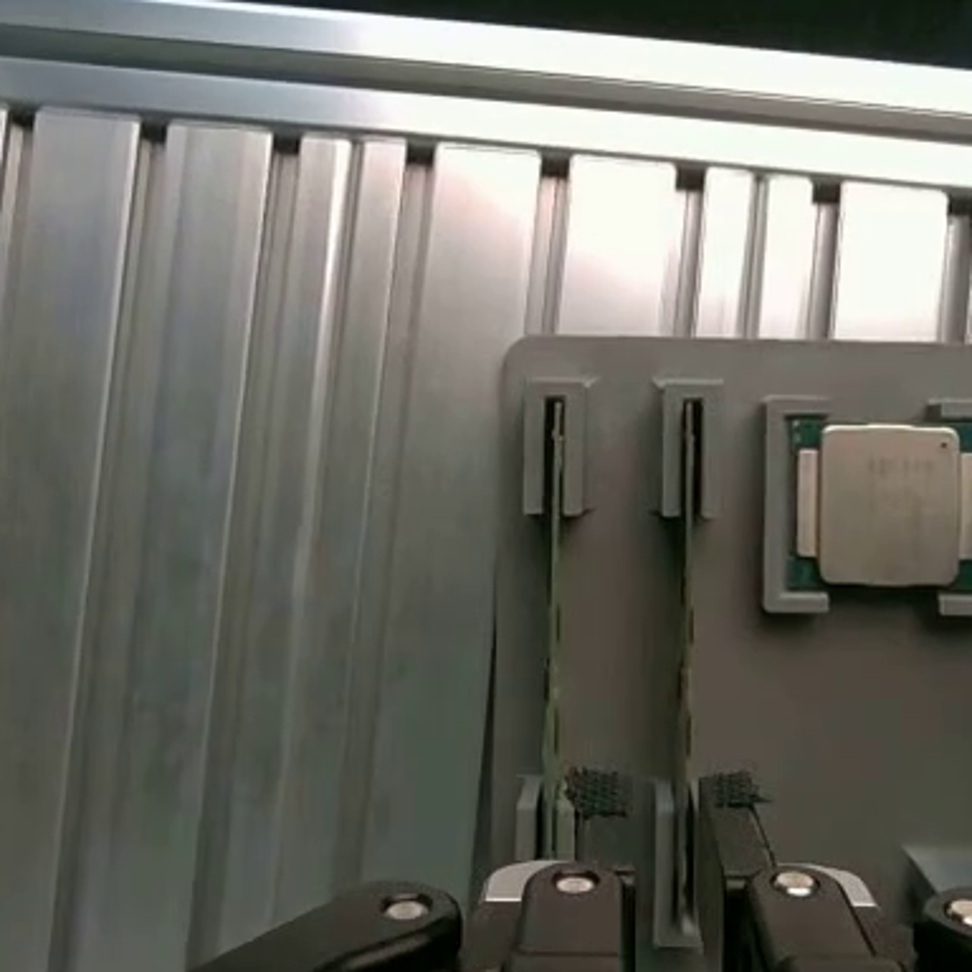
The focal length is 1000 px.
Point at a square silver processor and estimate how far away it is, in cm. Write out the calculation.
Location: (889, 477)
Edges: (889, 426), (889, 585)
Apparent size = 585 - 426 = 159 px
Real size ~ 4.3 cm
Distance from the camera = focal length * real size / apparent size = 1000 * 4.3 / 159 = 27.0 cm
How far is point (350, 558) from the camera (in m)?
0.290
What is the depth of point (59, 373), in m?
0.293
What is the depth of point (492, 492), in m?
0.289
